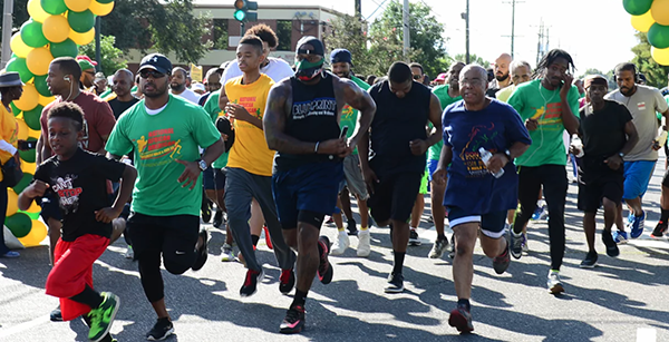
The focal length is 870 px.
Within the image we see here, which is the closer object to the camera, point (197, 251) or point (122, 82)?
point (197, 251)

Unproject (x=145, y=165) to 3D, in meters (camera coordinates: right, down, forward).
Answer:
(-1.25, -0.04, 5.77)

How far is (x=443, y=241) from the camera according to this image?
8.83m

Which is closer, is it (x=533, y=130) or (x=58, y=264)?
(x=58, y=264)

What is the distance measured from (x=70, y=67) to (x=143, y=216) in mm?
2070

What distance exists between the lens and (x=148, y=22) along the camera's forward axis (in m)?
51.5

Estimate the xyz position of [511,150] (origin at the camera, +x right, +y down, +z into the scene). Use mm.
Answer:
(1250, -142, 6176)

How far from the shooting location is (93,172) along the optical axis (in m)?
5.55

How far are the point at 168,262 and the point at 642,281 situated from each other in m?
4.38

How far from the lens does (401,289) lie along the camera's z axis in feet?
23.8

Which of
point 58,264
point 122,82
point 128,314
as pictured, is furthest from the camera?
point 122,82

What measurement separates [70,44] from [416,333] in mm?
5711

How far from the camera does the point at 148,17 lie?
167ft

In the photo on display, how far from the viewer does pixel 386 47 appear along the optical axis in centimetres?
3228

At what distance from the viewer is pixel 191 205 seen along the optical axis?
5824mm

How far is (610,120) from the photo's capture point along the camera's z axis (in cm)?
870

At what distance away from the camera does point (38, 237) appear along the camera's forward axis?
9367mm

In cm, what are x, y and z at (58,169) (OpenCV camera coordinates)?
(-176, -1, 556)

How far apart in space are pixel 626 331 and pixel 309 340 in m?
2.16

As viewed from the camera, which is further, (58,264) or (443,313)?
(443,313)

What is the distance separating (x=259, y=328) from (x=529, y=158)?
2.91m

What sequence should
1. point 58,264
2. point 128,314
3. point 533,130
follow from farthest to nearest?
point 533,130, point 128,314, point 58,264

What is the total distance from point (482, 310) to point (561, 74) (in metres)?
2.18
